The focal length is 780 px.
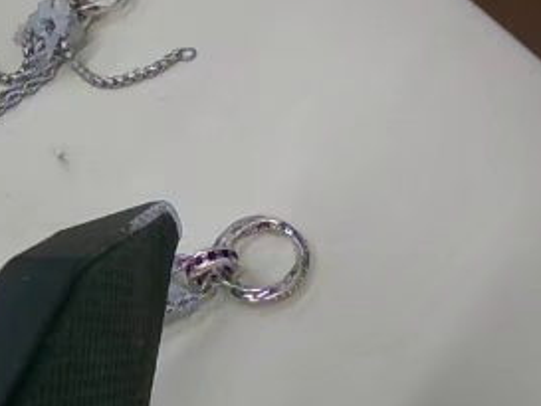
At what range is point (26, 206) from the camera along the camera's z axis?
7.12 inches

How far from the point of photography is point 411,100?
0.18 meters

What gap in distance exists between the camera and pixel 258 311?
15.6cm

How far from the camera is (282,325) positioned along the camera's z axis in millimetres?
154

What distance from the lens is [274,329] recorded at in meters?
0.15

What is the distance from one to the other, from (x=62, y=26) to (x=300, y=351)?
0.346ft

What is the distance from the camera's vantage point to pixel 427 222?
0.527 ft

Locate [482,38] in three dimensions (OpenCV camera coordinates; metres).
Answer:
(0.053, -0.041, 0.187)

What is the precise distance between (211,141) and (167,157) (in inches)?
0.41

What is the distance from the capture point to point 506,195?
16.1 cm

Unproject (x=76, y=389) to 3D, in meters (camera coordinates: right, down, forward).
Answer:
(-0.017, 0.017, 0.073)

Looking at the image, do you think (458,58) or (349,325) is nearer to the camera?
(349,325)

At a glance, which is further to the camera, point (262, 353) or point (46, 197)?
point (46, 197)

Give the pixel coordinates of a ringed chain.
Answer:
(248, 264)

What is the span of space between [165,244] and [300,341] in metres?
0.06

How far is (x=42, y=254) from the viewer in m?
0.08

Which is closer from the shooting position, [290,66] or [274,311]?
[274,311]

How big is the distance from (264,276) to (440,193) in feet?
0.14
